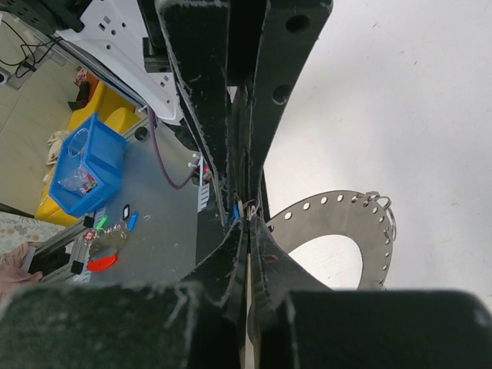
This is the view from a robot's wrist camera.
Prompt: how wide the blue bin at pixel (94, 145) is (mm)? Digits only.
Response: 244

Prompt: Estimate how far from the lens the blue bin at pixel (94, 145) is. [mm] Digits only.
Response: 858

